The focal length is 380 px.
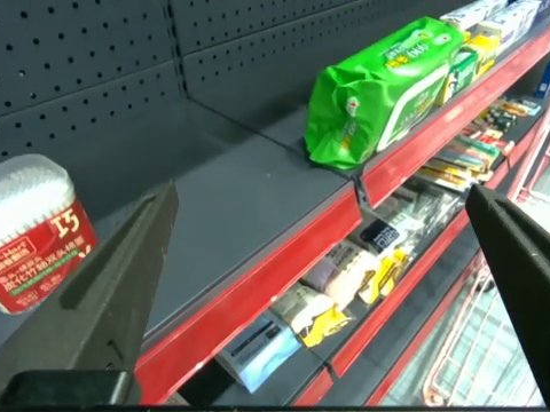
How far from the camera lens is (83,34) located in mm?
436

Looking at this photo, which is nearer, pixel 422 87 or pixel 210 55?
pixel 422 87

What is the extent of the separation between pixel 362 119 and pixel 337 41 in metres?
0.421

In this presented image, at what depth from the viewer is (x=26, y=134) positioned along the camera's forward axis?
439mm

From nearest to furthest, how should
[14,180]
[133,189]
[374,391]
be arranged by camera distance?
[14,180], [133,189], [374,391]

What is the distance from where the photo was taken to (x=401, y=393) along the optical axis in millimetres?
1042

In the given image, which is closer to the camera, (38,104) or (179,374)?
(179,374)

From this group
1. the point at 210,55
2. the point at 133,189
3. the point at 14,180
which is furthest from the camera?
the point at 210,55

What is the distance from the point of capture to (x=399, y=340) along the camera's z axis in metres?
1.057

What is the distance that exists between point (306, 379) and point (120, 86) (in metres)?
0.533

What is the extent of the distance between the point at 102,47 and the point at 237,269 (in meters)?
0.330

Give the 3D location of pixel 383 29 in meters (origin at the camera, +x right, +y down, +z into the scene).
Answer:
(0.215, -0.352, 0.742)

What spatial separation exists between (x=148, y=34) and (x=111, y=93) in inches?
3.40

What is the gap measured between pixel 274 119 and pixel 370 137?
0.164 metres

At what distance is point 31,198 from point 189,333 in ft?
0.469

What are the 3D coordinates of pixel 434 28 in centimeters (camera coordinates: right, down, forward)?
(17.8, -19.8, 41.2)

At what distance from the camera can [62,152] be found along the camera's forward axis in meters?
0.452

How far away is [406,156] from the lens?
1.408 ft

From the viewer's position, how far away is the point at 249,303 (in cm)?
30.9

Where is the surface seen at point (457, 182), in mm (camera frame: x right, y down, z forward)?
(479, -61, 963)

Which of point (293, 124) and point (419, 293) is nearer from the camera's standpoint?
point (293, 124)

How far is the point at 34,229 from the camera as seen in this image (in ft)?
0.867

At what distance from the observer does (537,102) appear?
128.8 cm
